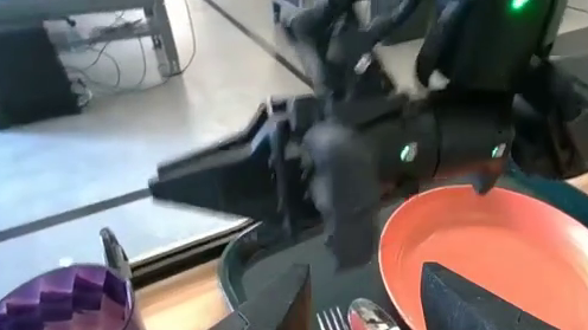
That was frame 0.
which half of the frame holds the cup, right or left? left
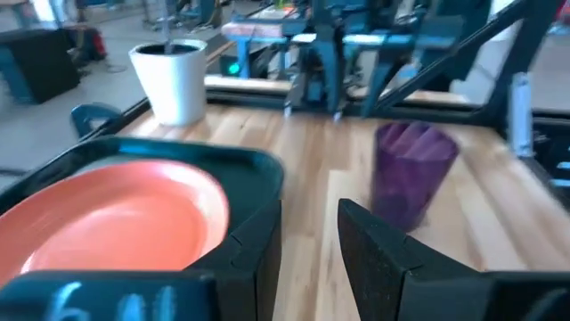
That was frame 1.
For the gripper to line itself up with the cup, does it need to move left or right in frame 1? right
